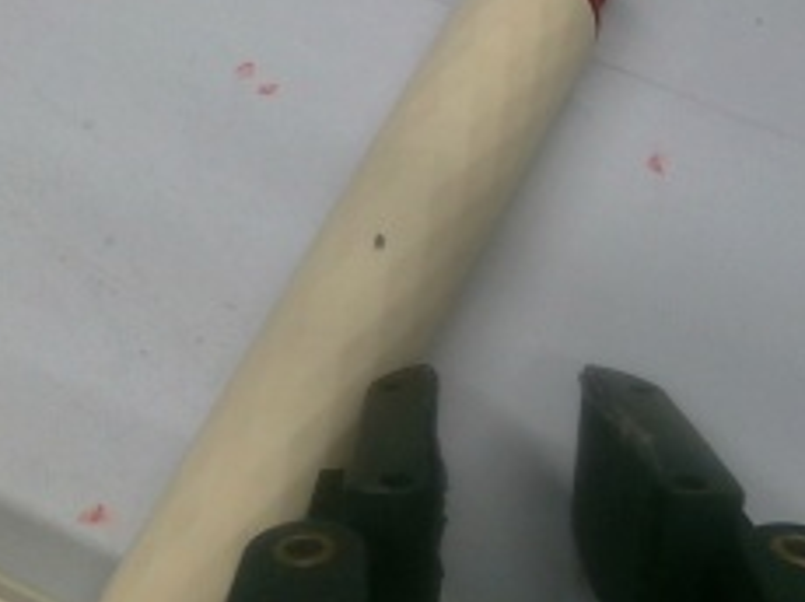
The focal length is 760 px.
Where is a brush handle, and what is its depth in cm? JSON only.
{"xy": [397, 288], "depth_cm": 11.2}
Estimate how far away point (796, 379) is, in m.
0.124
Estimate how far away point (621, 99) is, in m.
0.141
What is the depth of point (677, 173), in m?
0.136
